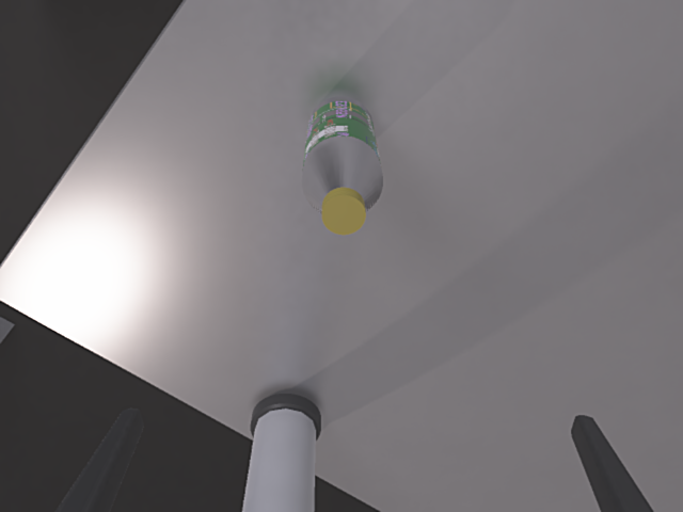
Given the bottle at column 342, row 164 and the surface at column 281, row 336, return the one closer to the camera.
The bottle at column 342, row 164.
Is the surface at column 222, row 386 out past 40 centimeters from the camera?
Yes.
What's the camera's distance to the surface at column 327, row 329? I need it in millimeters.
657 millimeters.
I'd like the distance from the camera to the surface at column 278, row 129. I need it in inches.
20.9 inches.
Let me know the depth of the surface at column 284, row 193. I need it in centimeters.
56.6 centimeters.
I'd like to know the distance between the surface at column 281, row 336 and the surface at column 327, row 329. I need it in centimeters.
5.5 centimeters.
